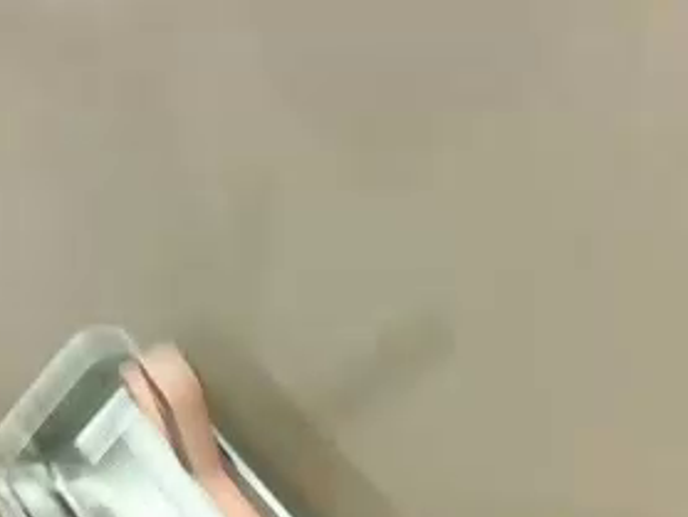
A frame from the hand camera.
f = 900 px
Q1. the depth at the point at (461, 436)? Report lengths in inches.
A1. 17.5 in

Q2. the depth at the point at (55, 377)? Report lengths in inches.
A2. 18.2 in

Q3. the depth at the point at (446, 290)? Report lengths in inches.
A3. 18.3 in

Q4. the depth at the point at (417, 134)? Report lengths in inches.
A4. 19.3 in

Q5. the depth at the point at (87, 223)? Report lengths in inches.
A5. 21.7 in

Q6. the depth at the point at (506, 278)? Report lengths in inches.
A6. 18.0 in

